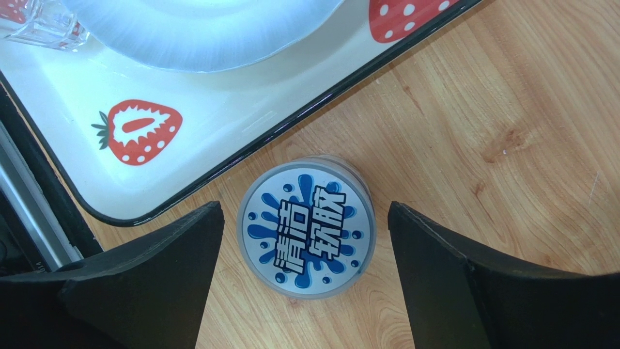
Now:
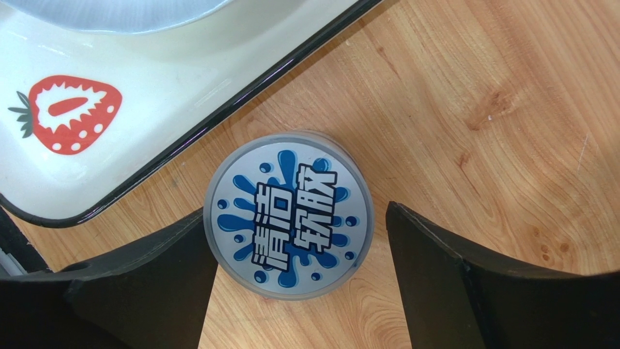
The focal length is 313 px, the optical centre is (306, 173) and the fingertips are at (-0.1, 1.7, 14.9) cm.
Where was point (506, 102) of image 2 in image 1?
[520, 139]
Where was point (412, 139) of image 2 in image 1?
[432, 167]
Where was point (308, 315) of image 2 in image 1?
[330, 321]
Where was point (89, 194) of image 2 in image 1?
[148, 200]
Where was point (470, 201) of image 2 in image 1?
[484, 227]
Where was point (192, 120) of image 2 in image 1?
[239, 143]
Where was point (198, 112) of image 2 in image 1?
[245, 137]
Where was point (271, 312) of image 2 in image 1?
[296, 316]
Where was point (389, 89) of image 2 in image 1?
[413, 122]
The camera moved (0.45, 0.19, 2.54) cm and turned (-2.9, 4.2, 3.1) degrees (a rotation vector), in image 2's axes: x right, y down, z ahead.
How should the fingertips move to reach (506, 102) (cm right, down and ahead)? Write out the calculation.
Match in image 1: (520, 139)
Lens distortion: small
With the camera's turn undone = (520, 139) rotated by (2.9, -4.2, -3.1) degrees = (487, 114)
Parallax in x = 487 - 506 = -19 px
Pixels from centre = 487 - 306 = 181 px
Depth = (focal length × move right - pixels from centre × move ahead) / parallax = (313 × 0.45 - 181 × 2.54) / (-19) = (140.85 - 459.74) / (-19) = -318.89 / (-19) = 16.8 cm
Right of the camera ≈ 10.9 cm
Down from the camera ≈ -3.8 cm
From the fingertips = (right, down, depth) - fingertips = (10.9, -3.8, 16.8) - (-0.1, 1.7, 14.9) = (11.0, -5.5, 1.9) cm
Is that point where the fingertips would close? no
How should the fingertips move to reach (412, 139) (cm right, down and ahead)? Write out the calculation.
Match in image 1: (432, 167)
Lens distortion: small
With the camera's turn undone = (432, 167) rotated by (2.9, -4.2, -3.1) degrees = (405, 145)
Parallax in x = 405 - 412 = -7 px, too small to triangulate
Depth ≈ 17.5 cm
Right of the camera = (x - centre x) × depth / focal length = (412 - 306) × 17.5 / 313 = 5.9 cm
Down from the camera = (y - centre y) × depth / focal length = (139 - 173) × 17.5 / 313 = -1.9 cm
From the fingertips = (right, down, depth) - fingertips = (5.9, -1.9, 17.5) - (-0.1, 1.7, 14.9) = (6.0, -3.6, 2.6) cm
Is that point where the fingertips would close? no
